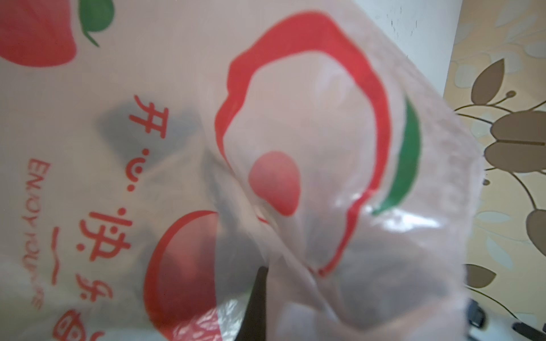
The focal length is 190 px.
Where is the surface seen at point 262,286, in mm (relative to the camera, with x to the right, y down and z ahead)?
(-4, 42, 73)

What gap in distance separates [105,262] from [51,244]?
2.2cm

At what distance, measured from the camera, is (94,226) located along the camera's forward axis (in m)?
0.079

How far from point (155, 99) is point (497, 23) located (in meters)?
0.836

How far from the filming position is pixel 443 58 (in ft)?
1.705

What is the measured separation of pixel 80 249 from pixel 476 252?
0.902 metres

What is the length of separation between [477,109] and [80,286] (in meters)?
0.851

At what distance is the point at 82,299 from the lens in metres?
0.074

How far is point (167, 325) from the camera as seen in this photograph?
80mm

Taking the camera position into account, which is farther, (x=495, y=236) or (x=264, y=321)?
(x=495, y=236)

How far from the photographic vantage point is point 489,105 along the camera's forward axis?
53.2 centimetres

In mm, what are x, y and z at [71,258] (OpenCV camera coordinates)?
(-82, 34, 77)

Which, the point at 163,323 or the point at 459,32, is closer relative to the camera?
the point at 163,323

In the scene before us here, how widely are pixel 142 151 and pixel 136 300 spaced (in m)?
0.062

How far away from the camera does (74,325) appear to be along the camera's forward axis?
7.1 cm

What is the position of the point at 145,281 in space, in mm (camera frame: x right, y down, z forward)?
(-54, 44, 81)

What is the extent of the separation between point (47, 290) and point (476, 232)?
35.07 inches

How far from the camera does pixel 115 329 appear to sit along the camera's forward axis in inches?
2.96

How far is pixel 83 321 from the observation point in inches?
2.84

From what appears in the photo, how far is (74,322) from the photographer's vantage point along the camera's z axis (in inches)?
2.80

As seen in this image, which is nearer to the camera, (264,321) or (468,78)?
(264,321)
